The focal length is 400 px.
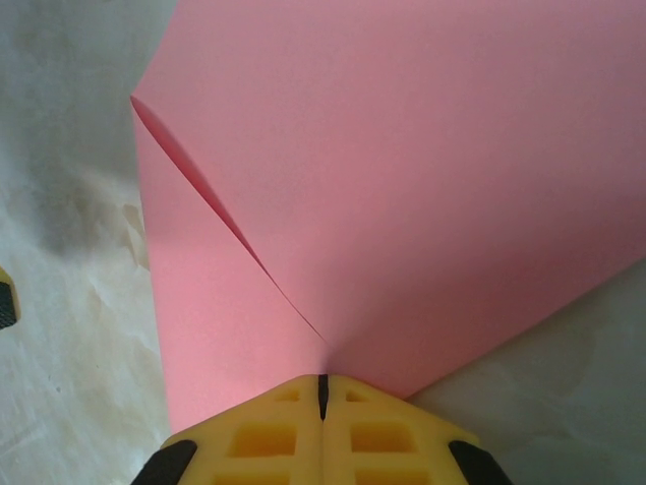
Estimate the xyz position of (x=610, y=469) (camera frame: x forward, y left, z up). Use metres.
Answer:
(0.065, -0.047, -0.037)

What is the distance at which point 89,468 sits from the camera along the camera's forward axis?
0.189 metres

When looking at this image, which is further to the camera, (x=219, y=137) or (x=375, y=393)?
(x=219, y=137)

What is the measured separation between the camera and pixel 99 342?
16.3 centimetres

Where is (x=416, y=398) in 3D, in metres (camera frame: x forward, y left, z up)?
(0.083, -0.020, -0.033)

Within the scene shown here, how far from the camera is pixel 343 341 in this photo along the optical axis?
0.291 ft

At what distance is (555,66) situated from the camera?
0.061 m

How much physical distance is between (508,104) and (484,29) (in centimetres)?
1.3

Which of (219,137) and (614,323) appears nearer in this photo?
(614,323)

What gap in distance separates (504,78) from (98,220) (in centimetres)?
14.4

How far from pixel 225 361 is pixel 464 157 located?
85 mm

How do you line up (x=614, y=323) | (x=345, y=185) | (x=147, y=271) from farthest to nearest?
(x=147, y=271), (x=345, y=185), (x=614, y=323)

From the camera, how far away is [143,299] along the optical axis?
139mm

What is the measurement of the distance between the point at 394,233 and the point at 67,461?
0.732 feet

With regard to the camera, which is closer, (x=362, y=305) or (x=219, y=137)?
(x=362, y=305)

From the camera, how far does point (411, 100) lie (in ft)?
0.241

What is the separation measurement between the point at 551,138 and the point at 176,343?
11.8 cm

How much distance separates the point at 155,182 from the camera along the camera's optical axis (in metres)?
0.126

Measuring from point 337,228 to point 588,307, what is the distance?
0.047 metres

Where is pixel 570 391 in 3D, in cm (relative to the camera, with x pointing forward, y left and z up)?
(6.7, -4.2, -2.5)

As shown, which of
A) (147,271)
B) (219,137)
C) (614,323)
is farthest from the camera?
(147,271)

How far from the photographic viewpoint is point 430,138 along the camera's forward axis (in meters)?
0.072

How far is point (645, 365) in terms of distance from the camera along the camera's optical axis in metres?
0.060
